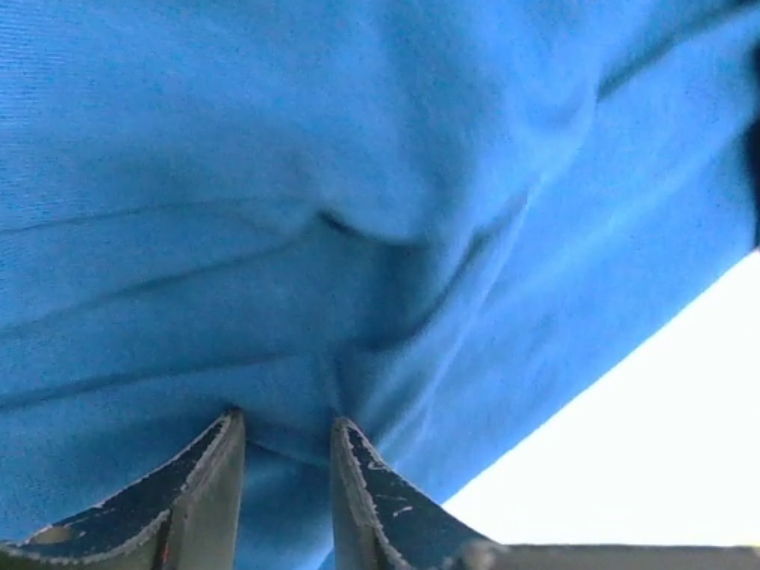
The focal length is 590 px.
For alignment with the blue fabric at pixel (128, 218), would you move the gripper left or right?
Left.
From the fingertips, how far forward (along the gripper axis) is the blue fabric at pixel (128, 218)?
1.6 centimetres.
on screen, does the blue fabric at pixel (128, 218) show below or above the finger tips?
Above.
